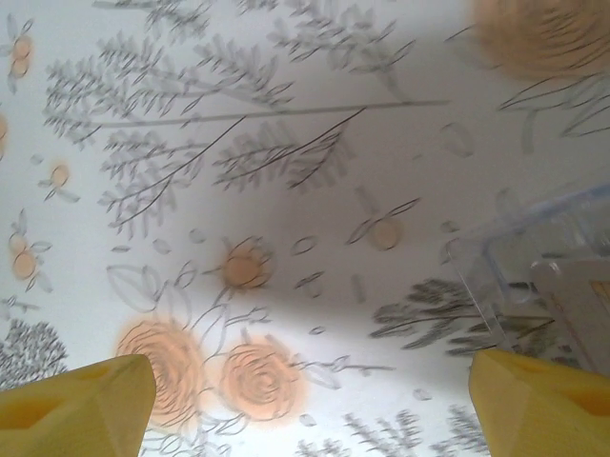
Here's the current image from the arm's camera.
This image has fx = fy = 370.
the spot at 172,301 depth value: 135 millimetres
the spot at 462,163 camera distance: 105 millimetres
deeper object, the spot at 393,48 vs the spot at 135,101: The spot at 135,101
the spot at 575,157 vs the spot at 119,160 closest: The spot at 575,157
the spot at 51,333 camera distance: 153 millimetres
line length the spot at 462,163 to the spot at 393,48: 40 millimetres
3D distance between the spot at 135,101 and the spot at 119,160: 23 millimetres
